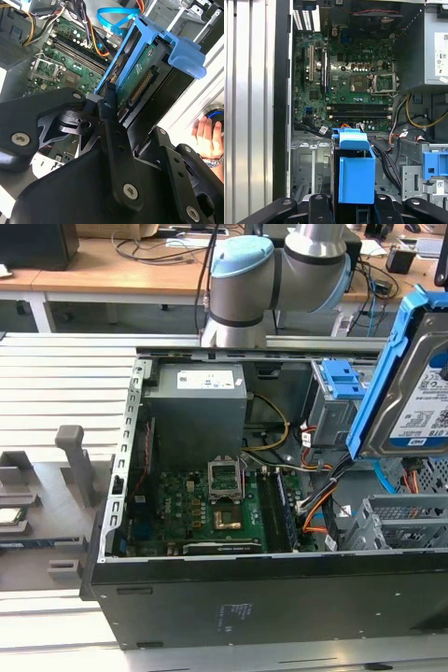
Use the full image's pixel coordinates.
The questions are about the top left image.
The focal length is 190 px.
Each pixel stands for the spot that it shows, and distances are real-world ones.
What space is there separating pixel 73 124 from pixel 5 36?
408mm

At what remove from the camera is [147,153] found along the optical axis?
118 millimetres

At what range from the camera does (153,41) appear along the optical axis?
0.121m

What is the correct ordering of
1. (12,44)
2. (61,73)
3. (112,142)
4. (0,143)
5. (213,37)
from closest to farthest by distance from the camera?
(0,143)
(112,142)
(213,37)
(12,44)
(61,73)

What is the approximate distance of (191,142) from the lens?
1.882ft

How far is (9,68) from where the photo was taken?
324mm

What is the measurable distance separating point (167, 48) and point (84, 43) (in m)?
0.325

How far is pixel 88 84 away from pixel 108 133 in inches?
15.65

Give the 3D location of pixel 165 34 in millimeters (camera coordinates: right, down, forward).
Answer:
(33, -49, 115)

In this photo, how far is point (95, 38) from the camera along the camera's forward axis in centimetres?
37.0

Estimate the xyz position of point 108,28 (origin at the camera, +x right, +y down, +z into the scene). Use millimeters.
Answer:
(-5, -114, 250)

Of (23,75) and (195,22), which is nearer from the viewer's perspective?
(195,22)

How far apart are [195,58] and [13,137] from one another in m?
0.097

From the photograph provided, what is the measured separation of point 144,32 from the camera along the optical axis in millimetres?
136

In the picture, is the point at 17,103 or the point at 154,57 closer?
the point at 17,103

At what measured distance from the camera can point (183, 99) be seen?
0.499m

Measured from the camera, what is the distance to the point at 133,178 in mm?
69
